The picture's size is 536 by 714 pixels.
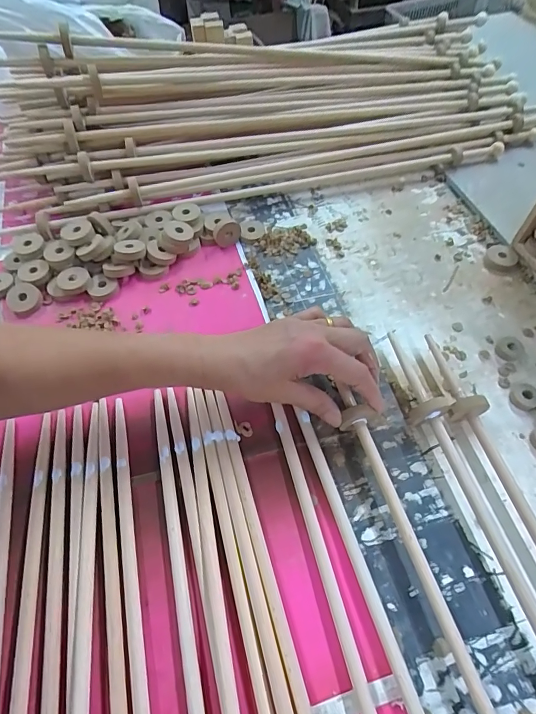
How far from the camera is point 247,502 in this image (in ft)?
1.087

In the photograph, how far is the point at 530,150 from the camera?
581 millimetres

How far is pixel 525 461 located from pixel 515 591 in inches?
4.21

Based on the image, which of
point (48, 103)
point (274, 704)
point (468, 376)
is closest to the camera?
point (274, 704)

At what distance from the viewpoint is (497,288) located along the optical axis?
0.464 meters

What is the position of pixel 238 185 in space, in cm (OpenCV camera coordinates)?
(-3.9, -22.7, 53.5)

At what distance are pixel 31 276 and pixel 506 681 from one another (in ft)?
1.846

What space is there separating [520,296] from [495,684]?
0.366 meters

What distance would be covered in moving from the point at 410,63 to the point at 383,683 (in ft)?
2.363

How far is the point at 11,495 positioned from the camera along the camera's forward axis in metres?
0.334

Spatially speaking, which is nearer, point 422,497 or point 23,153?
point 422,497

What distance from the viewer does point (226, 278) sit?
47.2 centimetres

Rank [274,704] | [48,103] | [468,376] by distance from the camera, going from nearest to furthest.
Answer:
[274,704], [468,376], [48,103]

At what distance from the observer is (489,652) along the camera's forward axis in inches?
11.22

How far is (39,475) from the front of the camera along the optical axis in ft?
1.131

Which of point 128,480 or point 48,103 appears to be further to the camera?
point 48,103

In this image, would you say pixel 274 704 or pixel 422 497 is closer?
pixel 274 704

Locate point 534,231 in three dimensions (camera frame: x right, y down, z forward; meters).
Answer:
(0.303, -0.143, 0.460)

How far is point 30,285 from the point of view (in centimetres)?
45.3

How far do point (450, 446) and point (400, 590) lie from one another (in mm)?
129

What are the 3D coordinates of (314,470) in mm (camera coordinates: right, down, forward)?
(41, 100, 356)

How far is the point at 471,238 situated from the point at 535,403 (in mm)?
233

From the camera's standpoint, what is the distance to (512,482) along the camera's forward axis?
0.347m
